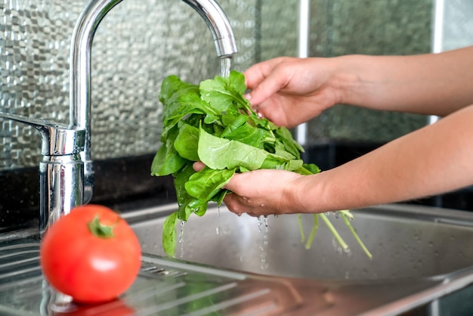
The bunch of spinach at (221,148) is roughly 17.7 centimeters across.
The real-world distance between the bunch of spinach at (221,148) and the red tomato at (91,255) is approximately 23.3 centimeters.
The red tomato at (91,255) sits 96.7 centimeters from the camera.
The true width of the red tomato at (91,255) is 8.5 centimeters.
